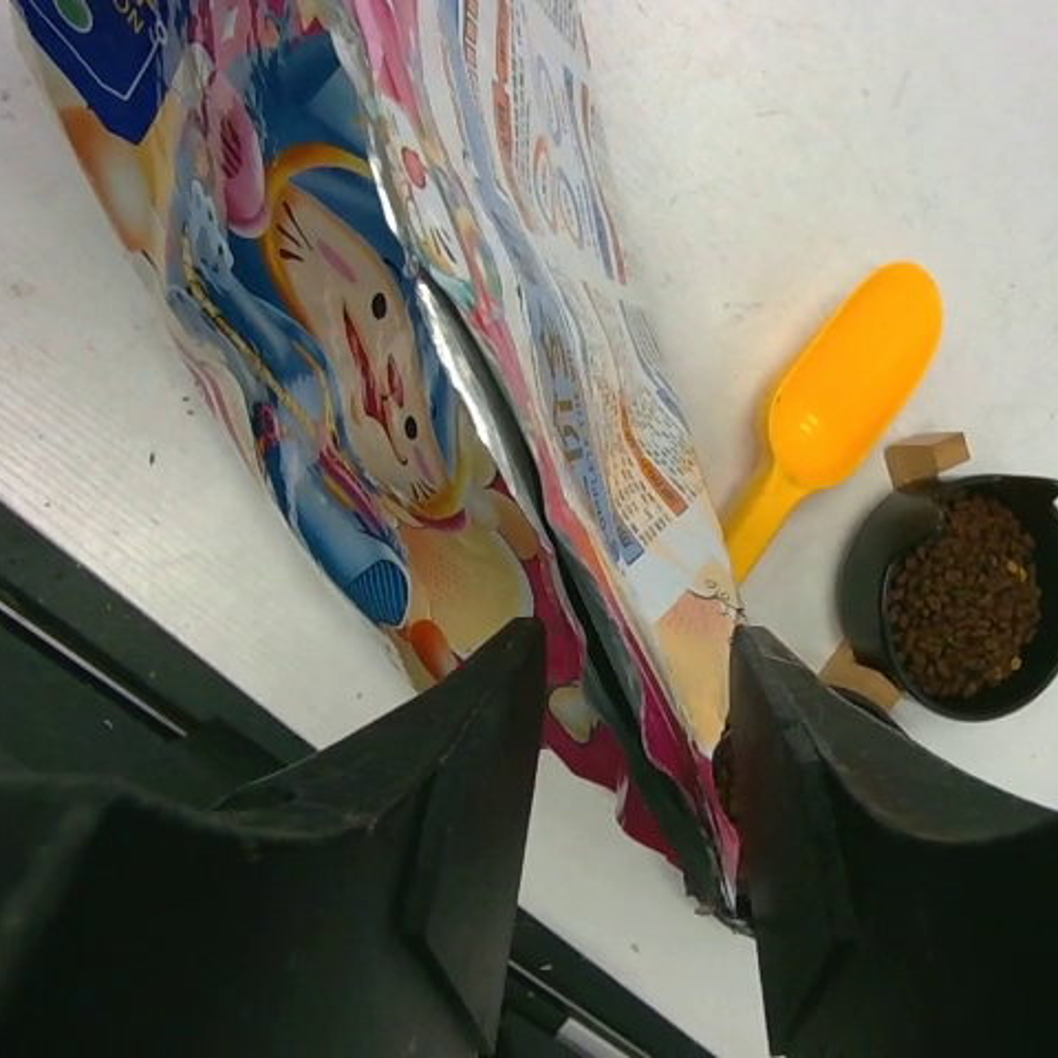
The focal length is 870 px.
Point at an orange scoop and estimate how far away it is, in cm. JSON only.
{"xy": [847, 408], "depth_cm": 42.3}
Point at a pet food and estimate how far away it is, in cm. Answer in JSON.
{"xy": [964, 596], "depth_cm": 45.8}
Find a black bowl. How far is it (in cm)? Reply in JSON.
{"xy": [862, 596], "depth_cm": 44.0}
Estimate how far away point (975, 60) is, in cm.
48.4
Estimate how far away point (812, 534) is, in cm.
46.9
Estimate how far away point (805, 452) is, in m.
0.419
